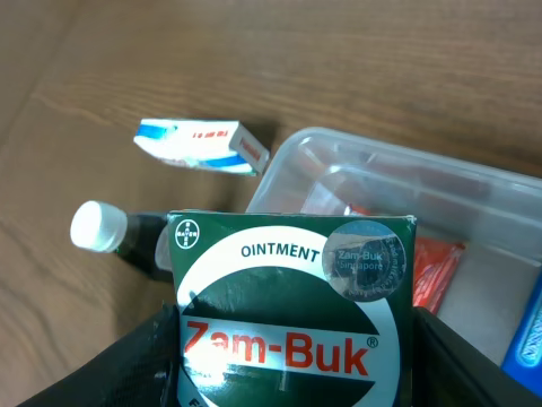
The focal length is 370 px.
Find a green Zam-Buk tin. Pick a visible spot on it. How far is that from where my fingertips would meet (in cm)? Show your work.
Where the fingertips would meet: at (294, 336), depth ≈ 9.5 cm
Green Zam-Buk tin: at (294, 280), depth ≈ 8.2 cm
Forward = object depth - fingertip depth = 8.2 - 9.5 = -1.3 cm
Right of the fingertips ≈ 0.0 cm
Down from the fingertips ≈ -1.7 cm
Total distance = √(forward² + right² + down²) = √((-1.3)² + 0.0² + (-1.7)²) = 2.1 cm
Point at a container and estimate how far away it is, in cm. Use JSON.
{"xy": [532, 222], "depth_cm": 15.4}
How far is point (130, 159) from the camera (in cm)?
43.0
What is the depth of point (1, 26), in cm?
59.4
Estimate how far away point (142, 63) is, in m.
0.49
